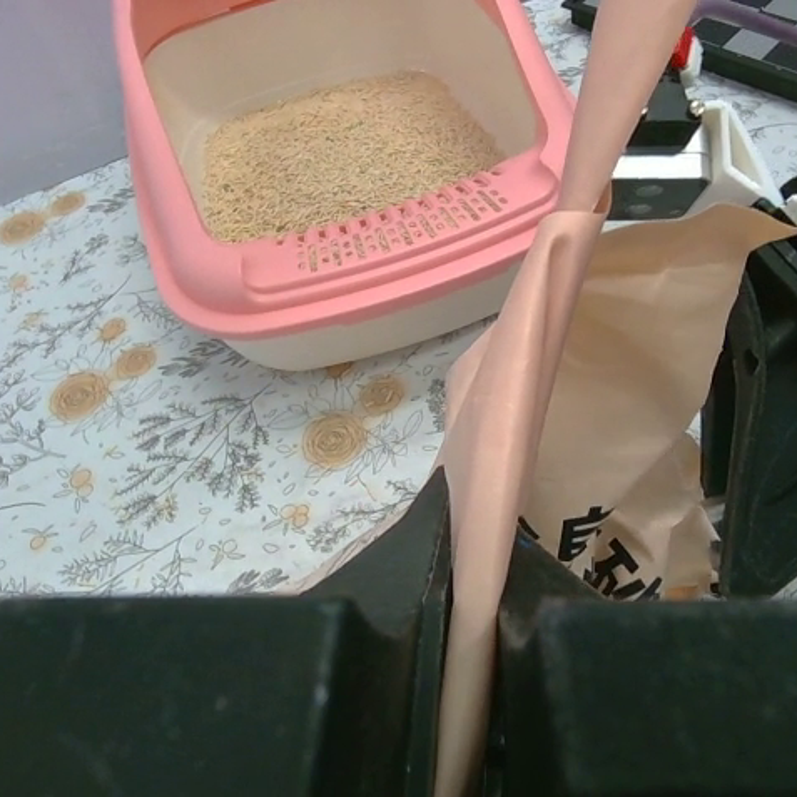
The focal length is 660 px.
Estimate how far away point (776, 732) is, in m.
0.030
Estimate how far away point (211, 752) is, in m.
0.030
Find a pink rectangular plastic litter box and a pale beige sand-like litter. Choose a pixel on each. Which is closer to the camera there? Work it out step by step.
Pink rectangular plastic litter box: pixel (378, 283), depth ≈ 34.9 cm
Pale beige sand-like litter: pixel (335, 154), depth ≈ 51.7 cm
Compare the depths: 34.9 < 51.7
Closer to the camera: pink rectangular plastic litter box
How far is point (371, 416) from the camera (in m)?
0.406
